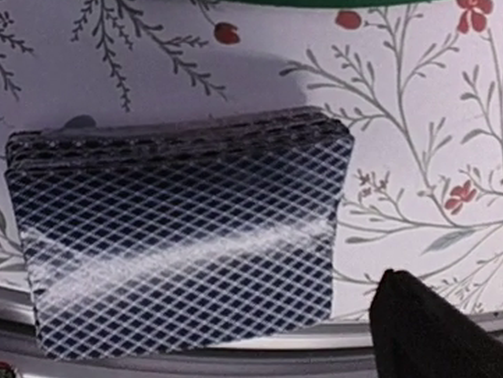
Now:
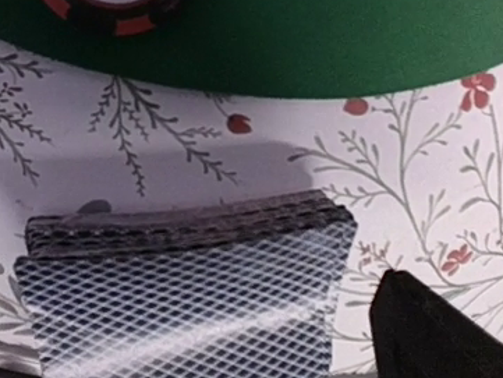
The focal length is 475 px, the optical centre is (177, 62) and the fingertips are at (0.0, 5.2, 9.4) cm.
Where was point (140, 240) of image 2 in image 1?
[124, 151]
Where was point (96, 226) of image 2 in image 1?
[79, 137]
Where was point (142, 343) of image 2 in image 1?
[129, 266]
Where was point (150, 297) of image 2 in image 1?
[137, 214]
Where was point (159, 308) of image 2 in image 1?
[147, 227]
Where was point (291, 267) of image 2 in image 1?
[287, 183]
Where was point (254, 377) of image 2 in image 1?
[250, 309]
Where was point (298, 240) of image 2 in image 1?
[294, 151]
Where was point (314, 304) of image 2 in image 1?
[311, 229]
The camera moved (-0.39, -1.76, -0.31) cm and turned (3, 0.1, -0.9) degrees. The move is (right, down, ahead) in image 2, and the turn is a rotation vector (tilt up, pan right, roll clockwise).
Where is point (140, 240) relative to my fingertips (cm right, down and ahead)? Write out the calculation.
Match in image 1: (124, 151)
Lens distortion: too large to triangulate
Estimated depth: about 11.0 cm
Right of the camera: about -0.9 cm
Down from the camera: about 4.3 cm
From the fingertips = (right, down, depth) - fingertips = (-0.9, 4.3, 11.0) - (0.0, 5.2, 9.4) = (-0.9, -0.9, 1.6) cm
Between the fingers? no
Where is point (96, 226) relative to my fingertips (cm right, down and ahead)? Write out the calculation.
Match in image 1: (79, 137)
Lens distortion: too large to triangulate
Estimated depth: about 11.3 cm
Right of the camera: about -2.0 cm
Down from the camera: about 4.1 cm
From the fingertips = (right, down, depth) - fingertips = (-2.0, 4.1, 11.3) - (0.0, 5.2, 9.4) = (-2.0, -1.1, 1.9) cm
Between the fingers? no
